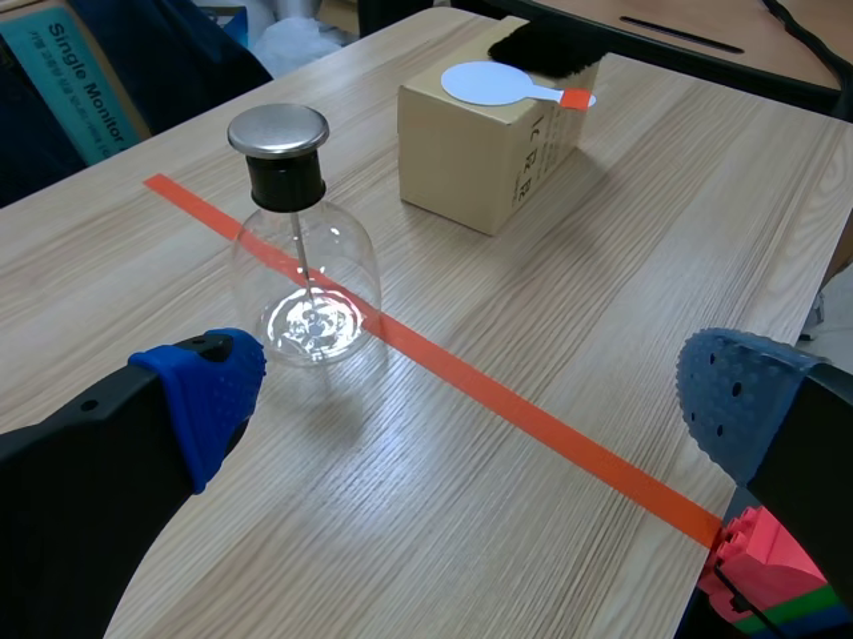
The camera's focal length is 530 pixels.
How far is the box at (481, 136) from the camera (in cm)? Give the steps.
Actual size ≈ 13.5 cm
Opposite edges: (400, 191), (537, 100)
Size in pixels = √((537 - 400)² + (191 - 100)²) = 164 px
Distance from the camera = focal length × actual size / size in pixels = 530 × 13.5 / 164 = 43.6 cm
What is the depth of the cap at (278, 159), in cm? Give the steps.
Actual size ≈ 5.3 cm
Opposite edges: (278, 104), (278, 211)
Size in pixels = 211 - 104 = 107 px
Distance from the camera = focal length × actual size / size in pixels = 530 × 5.3 / 107 = 26.3 cm
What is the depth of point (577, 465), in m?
0.308
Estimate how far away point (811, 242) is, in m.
0.433
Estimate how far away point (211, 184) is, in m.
0.471
